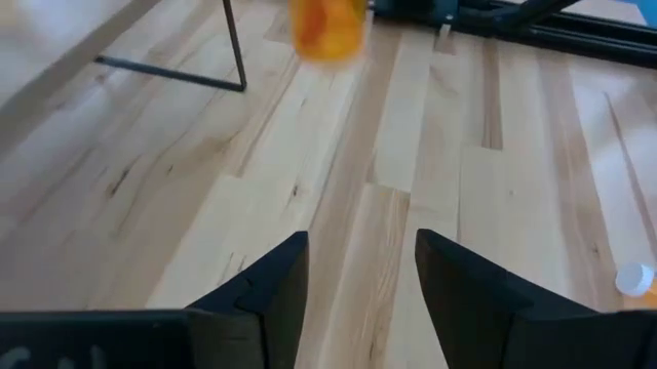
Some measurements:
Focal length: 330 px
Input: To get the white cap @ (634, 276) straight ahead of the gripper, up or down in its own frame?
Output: down
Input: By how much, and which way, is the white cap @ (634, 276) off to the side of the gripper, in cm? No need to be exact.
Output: right by 22 cm
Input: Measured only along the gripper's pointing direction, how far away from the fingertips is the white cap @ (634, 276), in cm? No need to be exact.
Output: approximately 12 cm
